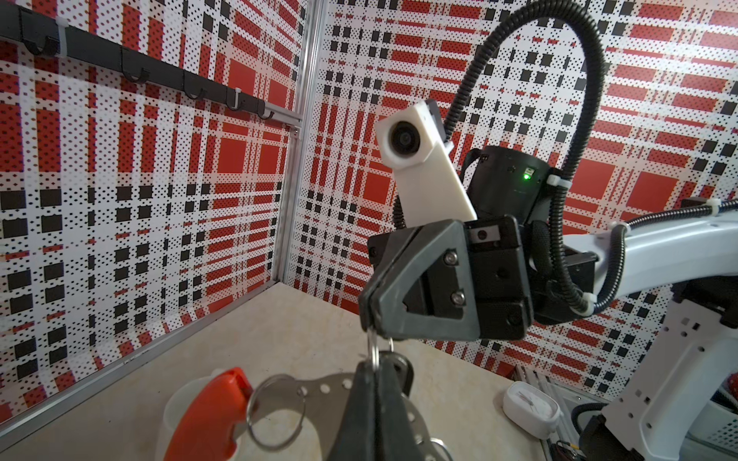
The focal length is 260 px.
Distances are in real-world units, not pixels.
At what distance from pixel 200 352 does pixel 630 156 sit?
3.121ft

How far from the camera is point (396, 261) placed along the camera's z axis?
12.7 centimetres

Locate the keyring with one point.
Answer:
(323,388)

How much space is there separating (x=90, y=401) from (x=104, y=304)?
0.444ft

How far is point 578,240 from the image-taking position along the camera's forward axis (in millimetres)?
261

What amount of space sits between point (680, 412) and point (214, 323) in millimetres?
770

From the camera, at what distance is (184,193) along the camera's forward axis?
0.503 m

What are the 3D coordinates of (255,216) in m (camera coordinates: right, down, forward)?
(-0.322, -0.029, 0.698)

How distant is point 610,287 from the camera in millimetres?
225

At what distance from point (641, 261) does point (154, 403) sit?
0.643 m

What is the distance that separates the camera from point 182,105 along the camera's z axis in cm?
44.4

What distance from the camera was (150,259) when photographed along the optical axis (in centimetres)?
48.3

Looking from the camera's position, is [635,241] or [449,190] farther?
[635,241]

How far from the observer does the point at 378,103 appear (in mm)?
680

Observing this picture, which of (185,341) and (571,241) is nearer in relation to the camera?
(571,241)

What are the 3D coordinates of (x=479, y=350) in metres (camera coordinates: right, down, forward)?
(0.289, 0.316, 0.719)

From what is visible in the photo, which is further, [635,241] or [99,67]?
[99,67]

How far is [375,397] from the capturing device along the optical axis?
0.075 meters

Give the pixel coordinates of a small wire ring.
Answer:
[374,350]
